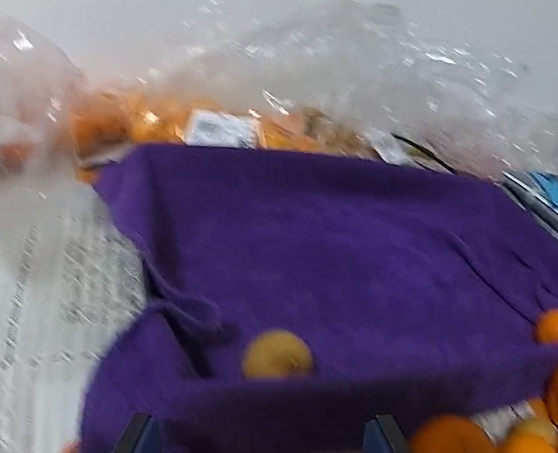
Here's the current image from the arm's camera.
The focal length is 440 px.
### Length of the straight line joining the point at (96,272) and the point at (429,77) (millimeters)? Digits only.
432

### Is the point at (516,187) at less than 200 mm from the camera? Reply YES or NO.
NO

### Can you tell how much farther the camera is from the point at (445,151) than from the point at (124,199) (millimeters)? Digits only.
205

### the point at (429,77) further than 200 mm from cam
Reply YES or NO.
YES

### If I'm looking through this camera, how far away is the point at (83,42) (millimeters)? Digits only.
381

### What's the range from the camera to the point at (96,272) (millimeters)? Digits only.
223

### the depth at the point at (271,231) (millimeters)? Digits only.
285

### Estimate the true distance between the point at (445,151) and the point at (124,199). Measure in millimeters. Digits only.
336

